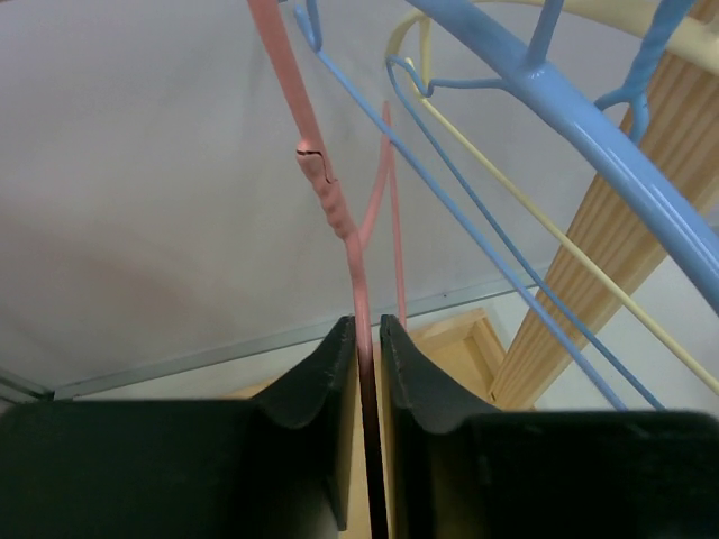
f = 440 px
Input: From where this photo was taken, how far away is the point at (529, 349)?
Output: 36.2 cm
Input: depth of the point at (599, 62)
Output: 39.4 cm
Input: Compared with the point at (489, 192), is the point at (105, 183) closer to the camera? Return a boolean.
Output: true
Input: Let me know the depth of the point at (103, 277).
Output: 48.1 cm
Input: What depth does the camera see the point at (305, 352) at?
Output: 62.9 cm
